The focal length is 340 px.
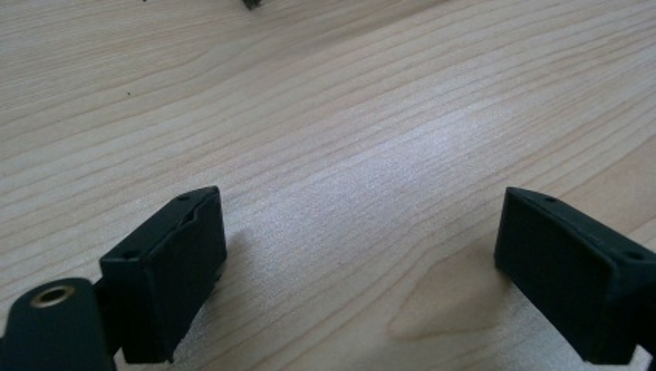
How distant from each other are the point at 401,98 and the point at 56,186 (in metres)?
0.126

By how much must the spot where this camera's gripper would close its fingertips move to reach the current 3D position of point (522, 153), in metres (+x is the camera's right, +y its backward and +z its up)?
(0.059, -0.006, 0.018)

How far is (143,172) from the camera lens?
0.375 feet

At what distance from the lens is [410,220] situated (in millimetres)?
107

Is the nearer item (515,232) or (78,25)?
(515,232)

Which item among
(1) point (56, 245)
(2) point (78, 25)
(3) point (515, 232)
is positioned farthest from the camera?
(2) point (78, 25)

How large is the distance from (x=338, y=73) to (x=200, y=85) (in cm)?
5.5

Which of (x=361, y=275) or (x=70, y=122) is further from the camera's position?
(x=70, y=122)

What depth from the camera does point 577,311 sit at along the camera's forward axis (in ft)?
0.216

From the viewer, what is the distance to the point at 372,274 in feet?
0.323

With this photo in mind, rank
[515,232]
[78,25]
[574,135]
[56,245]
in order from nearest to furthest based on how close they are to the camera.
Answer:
1. [515,232]
2. [56,245]
3. [574,135]
4. [78,25]

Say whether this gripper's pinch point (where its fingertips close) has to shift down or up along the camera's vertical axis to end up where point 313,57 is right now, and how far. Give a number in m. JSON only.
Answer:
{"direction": "up", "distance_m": 0.060}

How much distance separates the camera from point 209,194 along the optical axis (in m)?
0.084

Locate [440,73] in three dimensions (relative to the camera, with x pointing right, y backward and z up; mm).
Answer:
(47, -137, 46)

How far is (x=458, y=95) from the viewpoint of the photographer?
13.1 centimetres

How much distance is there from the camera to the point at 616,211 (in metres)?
0.108

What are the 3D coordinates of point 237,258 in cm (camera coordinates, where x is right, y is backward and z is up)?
(-2.7, -10.0, -2.2)

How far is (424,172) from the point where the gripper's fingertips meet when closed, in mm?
26

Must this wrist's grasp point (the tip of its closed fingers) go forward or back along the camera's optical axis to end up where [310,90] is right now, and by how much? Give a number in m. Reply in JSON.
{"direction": "forward", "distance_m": 0.019}

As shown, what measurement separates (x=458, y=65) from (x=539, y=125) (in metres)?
0.040

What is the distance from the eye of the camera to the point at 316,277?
0.321ft

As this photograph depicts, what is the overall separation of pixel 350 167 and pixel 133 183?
0.073 meters

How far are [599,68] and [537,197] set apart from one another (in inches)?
3.94

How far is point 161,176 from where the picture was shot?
0.372ft

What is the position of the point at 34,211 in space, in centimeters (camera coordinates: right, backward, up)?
(-9.4, -10.7, -0.8)

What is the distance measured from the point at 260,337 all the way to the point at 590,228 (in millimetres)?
82

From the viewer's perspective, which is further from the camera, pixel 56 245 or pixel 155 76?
pixel 155 76
